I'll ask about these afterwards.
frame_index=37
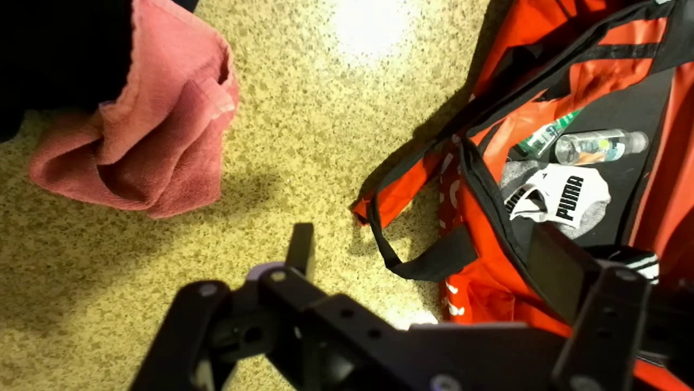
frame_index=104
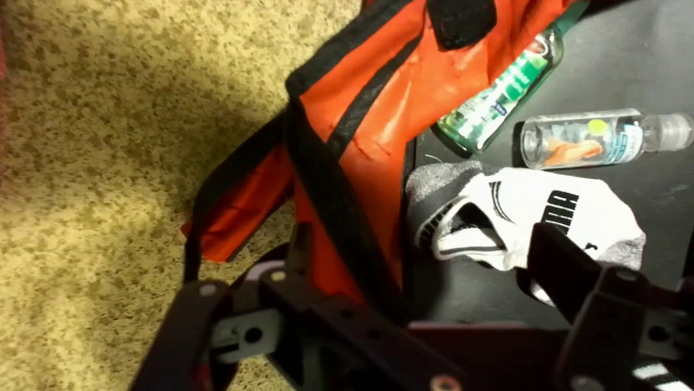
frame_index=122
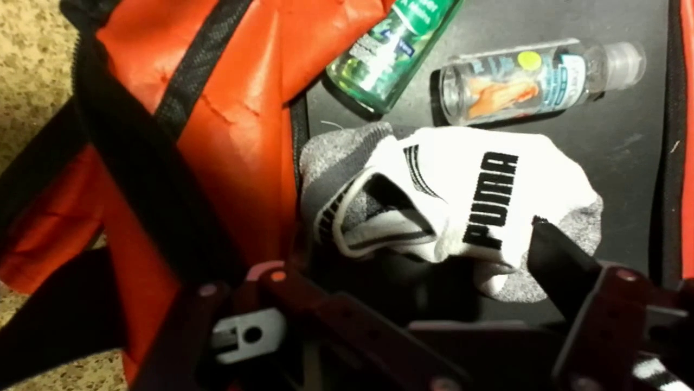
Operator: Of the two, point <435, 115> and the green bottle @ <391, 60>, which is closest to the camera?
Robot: Closer: the green bottle @ <391, 60>
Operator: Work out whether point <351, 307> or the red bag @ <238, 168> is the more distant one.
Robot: The red bag @ <238, 168> is further away.
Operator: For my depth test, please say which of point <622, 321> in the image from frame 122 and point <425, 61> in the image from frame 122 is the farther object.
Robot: Point <425, 61> in the image from frame 122 sits farther back.
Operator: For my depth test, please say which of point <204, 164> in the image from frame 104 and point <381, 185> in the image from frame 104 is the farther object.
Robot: Point <204, 164> in the image from frame 104 is further.
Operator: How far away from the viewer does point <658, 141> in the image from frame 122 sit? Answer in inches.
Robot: It's 9.2 in away.
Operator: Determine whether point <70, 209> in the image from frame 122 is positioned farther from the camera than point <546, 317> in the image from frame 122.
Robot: Nope
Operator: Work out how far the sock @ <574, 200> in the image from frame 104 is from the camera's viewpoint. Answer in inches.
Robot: It's about 10.5 in away.
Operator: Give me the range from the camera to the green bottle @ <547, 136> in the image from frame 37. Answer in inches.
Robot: Roughly 16.6 in.
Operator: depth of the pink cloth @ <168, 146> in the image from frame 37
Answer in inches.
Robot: Looks like 12.6 in.
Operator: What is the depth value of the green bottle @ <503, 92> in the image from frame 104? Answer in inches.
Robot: Looks like 9.8 in.
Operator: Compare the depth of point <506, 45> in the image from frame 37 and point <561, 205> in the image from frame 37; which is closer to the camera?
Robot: Closer: point <506, 45> in the image from frame 37
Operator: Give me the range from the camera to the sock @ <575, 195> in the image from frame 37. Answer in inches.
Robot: The camera is 18.1 in from the sock @ <575, 195> in the image from frame 37.
